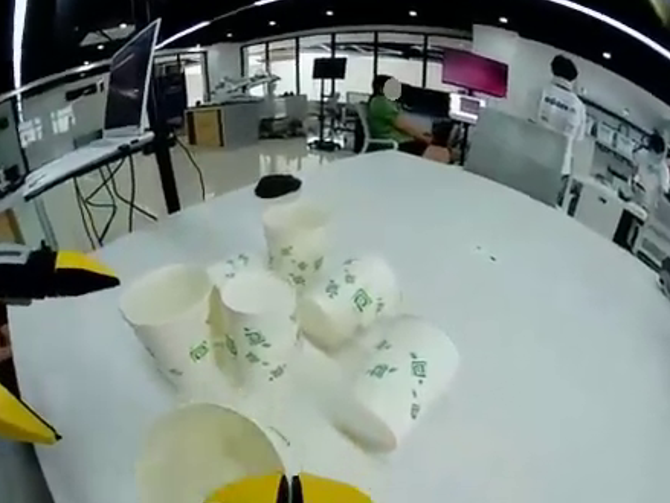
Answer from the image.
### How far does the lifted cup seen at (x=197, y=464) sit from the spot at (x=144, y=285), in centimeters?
15.8 cm

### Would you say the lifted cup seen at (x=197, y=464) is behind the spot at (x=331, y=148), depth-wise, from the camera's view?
no

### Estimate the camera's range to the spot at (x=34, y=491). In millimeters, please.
111 mm

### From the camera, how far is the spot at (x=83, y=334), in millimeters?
271 mm

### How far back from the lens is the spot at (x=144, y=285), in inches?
8.6 in

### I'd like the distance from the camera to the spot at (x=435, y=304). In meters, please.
0.362 m

